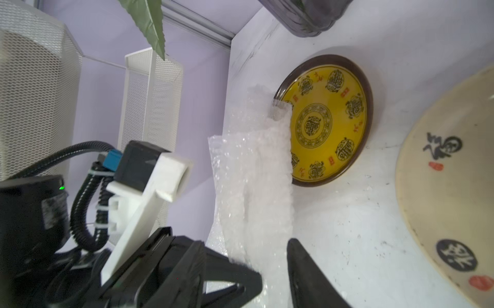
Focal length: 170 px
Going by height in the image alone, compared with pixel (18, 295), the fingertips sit higher.
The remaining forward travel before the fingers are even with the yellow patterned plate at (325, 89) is 0.183 m.
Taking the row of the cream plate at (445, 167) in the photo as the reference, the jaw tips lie below it.
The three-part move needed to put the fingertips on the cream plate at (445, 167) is 0.151 m to the right, 0.020 m up and 0.050 m forward.
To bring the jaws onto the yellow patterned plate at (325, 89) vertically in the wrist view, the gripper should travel 0.055 m up.
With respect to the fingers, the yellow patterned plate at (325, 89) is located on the right.
